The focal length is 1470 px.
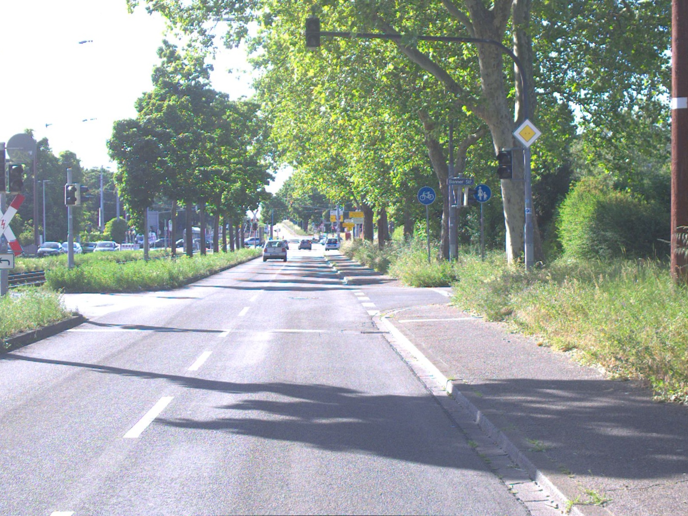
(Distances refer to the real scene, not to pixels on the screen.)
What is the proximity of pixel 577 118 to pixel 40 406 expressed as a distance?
3268 centimetres

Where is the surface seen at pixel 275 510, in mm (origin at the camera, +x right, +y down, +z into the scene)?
(-377, 1390, 8164)

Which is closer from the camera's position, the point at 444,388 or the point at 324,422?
the point at 324,422

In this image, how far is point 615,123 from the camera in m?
49.5

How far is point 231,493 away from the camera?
8689 millimetres

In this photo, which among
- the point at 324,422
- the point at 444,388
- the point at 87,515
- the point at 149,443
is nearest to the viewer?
the point at 87,515

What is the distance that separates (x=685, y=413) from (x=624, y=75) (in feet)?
79.4

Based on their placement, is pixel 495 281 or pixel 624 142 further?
pixel 624 142

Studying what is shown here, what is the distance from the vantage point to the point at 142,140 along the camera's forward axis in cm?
4965

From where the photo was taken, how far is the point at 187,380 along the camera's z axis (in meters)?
15.5

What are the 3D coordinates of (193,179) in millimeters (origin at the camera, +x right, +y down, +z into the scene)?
(-6041, -3126, 58982)

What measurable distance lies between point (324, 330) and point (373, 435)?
1263 cm

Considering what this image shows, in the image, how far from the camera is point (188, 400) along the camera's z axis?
13.6 meters

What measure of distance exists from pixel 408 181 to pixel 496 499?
5609 cm

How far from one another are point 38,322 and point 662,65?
1720 cm

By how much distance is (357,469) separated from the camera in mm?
9667

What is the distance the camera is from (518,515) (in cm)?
808

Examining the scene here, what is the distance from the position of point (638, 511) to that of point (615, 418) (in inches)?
148

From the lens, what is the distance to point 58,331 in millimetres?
23033

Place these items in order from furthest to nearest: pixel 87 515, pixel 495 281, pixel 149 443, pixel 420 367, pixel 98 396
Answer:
pixel 495 281
pixel 420 367
pixel 98 396
pixel 149 443
pixel 87 515

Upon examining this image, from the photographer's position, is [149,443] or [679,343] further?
[679,343]

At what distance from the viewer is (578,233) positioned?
2097 inches

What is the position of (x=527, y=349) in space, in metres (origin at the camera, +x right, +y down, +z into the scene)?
(2.29, 1.13, 18.37)
